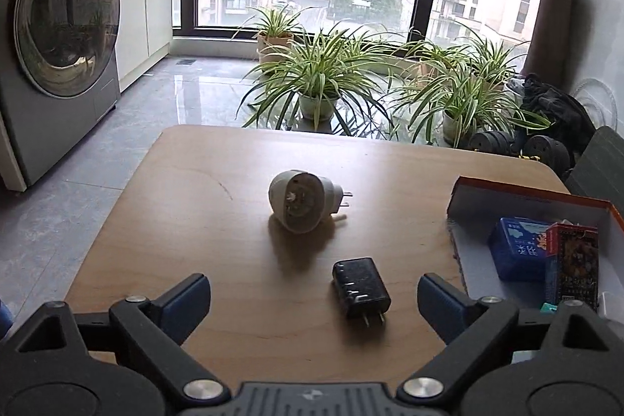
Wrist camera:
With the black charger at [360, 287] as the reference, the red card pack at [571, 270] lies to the right in the picture.
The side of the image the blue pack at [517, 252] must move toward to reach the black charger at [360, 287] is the left.
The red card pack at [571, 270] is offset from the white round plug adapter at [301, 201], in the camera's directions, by 24.1 centimeters to the right, 6.1 centimeters down and 4.5 centimeters back.
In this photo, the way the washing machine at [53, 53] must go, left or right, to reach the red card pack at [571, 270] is right.
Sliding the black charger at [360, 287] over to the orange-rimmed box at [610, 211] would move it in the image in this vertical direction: up.
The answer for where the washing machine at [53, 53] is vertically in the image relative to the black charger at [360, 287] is up.
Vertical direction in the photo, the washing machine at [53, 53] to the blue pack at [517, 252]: down.
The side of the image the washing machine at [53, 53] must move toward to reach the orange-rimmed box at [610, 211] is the right.
